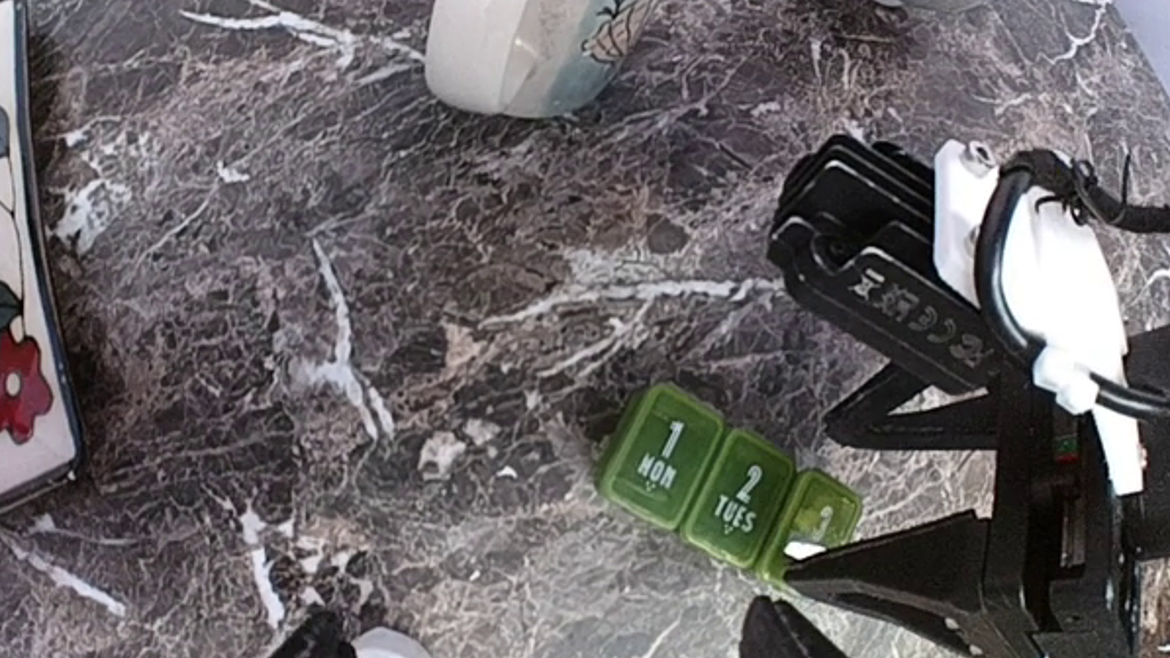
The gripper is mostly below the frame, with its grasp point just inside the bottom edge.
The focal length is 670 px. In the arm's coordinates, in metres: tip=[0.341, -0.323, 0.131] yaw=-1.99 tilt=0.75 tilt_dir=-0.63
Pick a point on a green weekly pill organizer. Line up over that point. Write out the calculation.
Green weekly pill organizer: at (700, 478)
Going straight down, the gripper lands at: (481, 568)
Gap right in the image ≈ 0.063 m
Gap up in the image ≈ 0.027 m
Image right, in the arm's axes = (cos(yaw), sin(yaw)) = (cos(-1.99), sin(-1.99)) = (-0.407, -0.913)
Image up, in the arm's axes = (-sin(yaw), cos(yaw)) = (0.913, -0.407)
Move = gap right × image right + gap up × image up = 0.063 × (-0.407, -0.913) + 0.027 × (0.913, -0.407) = (-0.001, -0.069) m
New position = tip + move = (0.341, -0.323) + (-0.001, -0.069) = (0.340, -0.392) m
Distance to move = √((-0.001)² + (-0.069)²) = 0.069 m
Lined up before moving (within 0.02 m)? 0.069 ≥ 0.02, so no
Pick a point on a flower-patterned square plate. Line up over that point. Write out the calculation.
Flower-patterned square plate: at (2, 420)
Going straight down, the gripper lands at: (481, 568)
Gap right in the image ≈ -0.166 m
Gap up in the image ≈ 0.036 m
Image right, in the arm's axes = (cos(yaw), sin(yaw)) = (cos(-1.99), sin(-1.99)) = (-0.407, -0.913)
Image up, in the arm's axes = (-sin(yaw), cos(yaw)) = (0.913, -0.407)
Move = gap right × image right + gap up × image up = -0.166 × (-0.407, -0.913) + 0.036 × (0.913, -0.407) = (0.100, 0.137) m
New position = tip + move = (0.341, -0.323) + (0.100, 0.137) = (0.441, -0.186) m
Distance to move = √(0.100² + 0.137²) = 0.170 m
Lined up before moving (within 0.02 m)? 0.170 ≥ 0.02, so no
